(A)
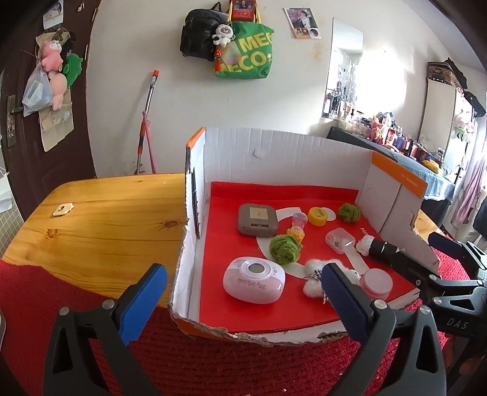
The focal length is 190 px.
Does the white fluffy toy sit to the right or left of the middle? right
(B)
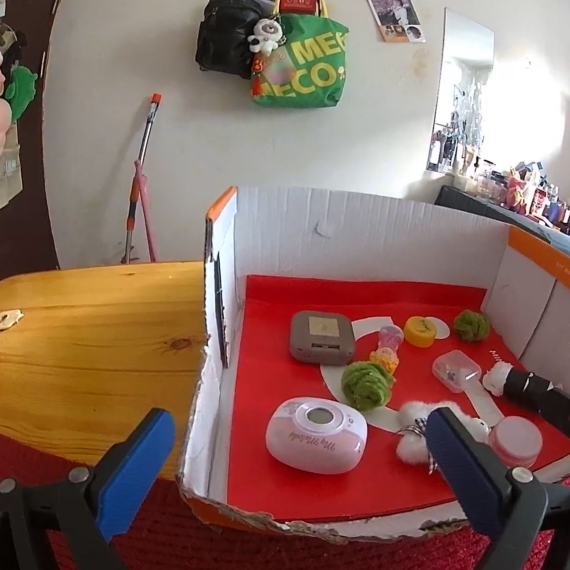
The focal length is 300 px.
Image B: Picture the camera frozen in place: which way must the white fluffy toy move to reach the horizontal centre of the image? left
